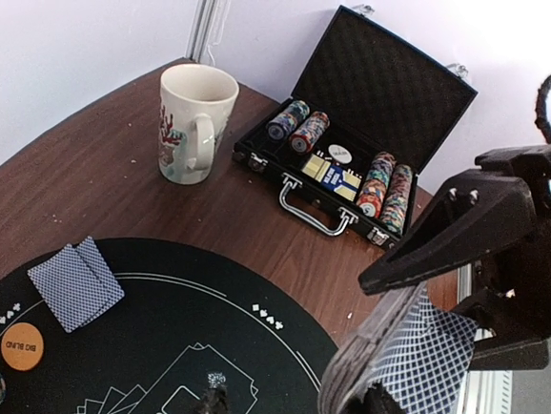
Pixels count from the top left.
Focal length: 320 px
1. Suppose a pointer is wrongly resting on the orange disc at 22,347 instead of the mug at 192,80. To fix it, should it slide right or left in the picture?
right
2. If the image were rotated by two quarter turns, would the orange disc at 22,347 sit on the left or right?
right
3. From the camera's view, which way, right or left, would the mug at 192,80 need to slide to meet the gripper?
right
